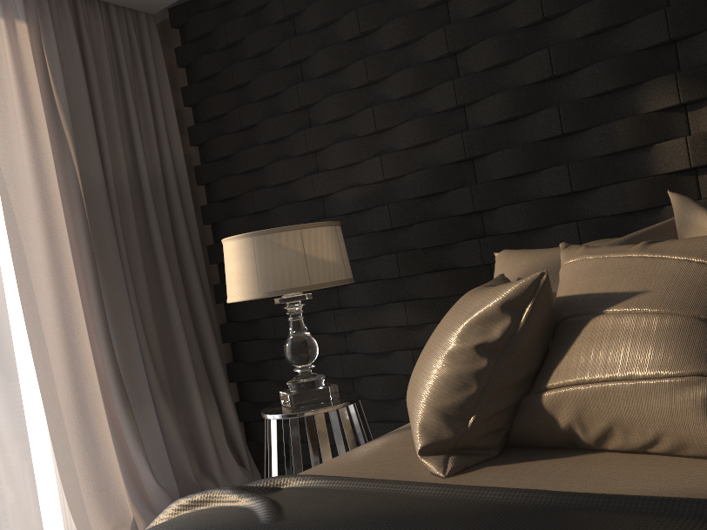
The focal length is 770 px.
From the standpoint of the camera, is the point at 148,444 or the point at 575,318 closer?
the point at 575,318

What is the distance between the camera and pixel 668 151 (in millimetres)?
2322

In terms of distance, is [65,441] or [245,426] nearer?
[65,441]

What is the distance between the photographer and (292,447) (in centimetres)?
263

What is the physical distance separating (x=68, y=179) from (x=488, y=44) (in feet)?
6.12

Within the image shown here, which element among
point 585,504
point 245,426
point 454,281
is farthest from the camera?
point 245,426

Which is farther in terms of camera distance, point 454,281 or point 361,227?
point 361,227

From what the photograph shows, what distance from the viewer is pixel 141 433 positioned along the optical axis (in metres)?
3.44

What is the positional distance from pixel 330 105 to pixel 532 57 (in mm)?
952

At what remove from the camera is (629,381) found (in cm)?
138

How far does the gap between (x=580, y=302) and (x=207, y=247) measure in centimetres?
260

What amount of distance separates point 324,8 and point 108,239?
1.39 m

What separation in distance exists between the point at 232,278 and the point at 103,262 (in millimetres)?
1041

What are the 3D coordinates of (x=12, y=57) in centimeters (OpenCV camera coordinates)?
(-142, -87, 331)

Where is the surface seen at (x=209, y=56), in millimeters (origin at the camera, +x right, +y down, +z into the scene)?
(-685, -1001, 3726)

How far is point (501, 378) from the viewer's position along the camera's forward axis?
61.8 inches

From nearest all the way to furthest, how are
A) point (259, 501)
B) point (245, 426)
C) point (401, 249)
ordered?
point (259, 501) < point (401, 249) < point (245, 426)

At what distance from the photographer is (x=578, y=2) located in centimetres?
248

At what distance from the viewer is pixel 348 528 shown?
49.8 inches

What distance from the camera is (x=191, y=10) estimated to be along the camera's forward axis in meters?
3.82

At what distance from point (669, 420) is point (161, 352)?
8.91 ft

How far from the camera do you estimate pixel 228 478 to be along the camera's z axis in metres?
3.63

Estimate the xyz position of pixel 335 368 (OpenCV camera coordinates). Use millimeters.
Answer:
(-77, 455, 3383)
